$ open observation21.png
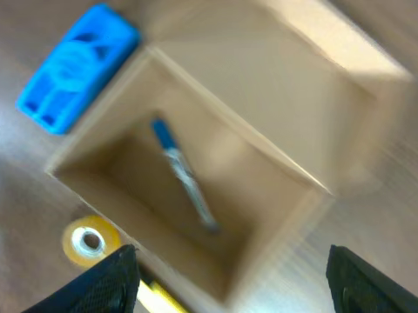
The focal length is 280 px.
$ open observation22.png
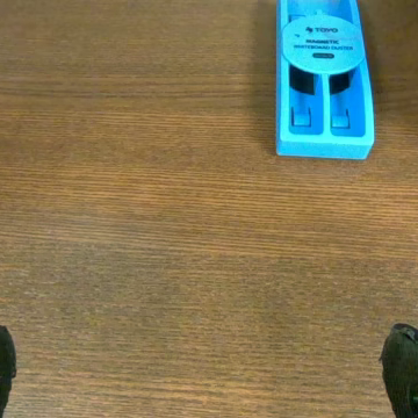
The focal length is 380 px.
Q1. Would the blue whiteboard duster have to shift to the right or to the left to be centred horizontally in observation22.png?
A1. Left.

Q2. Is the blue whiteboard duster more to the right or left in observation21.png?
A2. Left.

